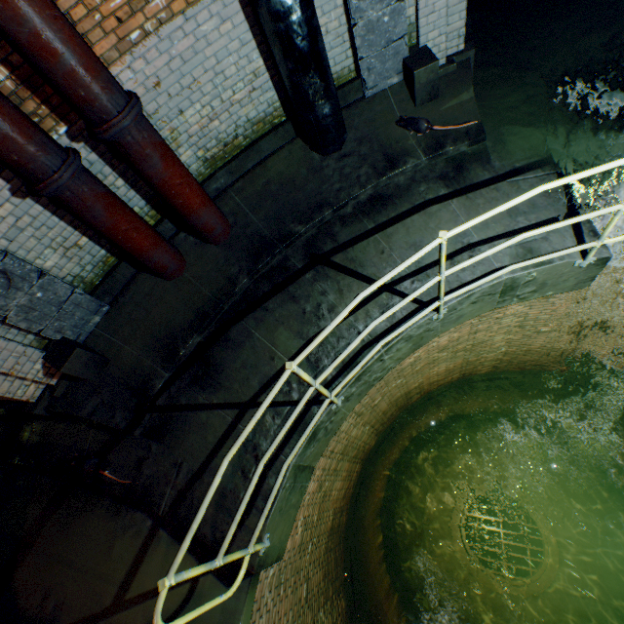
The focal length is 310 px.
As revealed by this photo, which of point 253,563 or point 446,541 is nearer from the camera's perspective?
point 253,563

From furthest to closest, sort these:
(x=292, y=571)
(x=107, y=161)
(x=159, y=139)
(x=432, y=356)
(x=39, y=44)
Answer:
(x=432, y=356) → (x=292, y=571) → (x=107, y=161) → (x=159, y=139) → (x=39, y=44)

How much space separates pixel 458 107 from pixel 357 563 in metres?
9.46

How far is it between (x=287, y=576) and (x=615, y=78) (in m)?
7.91

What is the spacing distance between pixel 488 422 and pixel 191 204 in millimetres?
12315

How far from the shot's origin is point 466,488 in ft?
37.9

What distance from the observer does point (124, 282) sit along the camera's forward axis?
444 cm

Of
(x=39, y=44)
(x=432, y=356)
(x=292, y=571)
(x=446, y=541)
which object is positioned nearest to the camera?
(x=39, y=44)

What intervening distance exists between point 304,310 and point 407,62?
3582mm

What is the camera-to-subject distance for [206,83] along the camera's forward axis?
383cm

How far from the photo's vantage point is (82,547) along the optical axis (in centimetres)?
360

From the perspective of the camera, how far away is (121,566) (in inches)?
132

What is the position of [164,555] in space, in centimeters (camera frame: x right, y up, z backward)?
(-157, -259, -332)

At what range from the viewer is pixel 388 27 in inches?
154

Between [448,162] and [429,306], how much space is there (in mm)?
2276

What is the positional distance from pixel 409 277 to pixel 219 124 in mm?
3239

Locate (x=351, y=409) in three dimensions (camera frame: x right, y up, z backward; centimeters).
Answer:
(47, -115, -371)

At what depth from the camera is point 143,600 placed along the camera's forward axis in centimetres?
317

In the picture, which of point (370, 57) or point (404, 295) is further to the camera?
point (370, 57)

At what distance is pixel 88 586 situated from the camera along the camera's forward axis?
3377 millimetres

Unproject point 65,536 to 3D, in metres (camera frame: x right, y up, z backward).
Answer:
(-2.95, -2.69, -3.73)

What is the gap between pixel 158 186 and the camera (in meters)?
3.64

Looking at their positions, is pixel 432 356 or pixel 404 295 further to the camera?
pixel 432 356
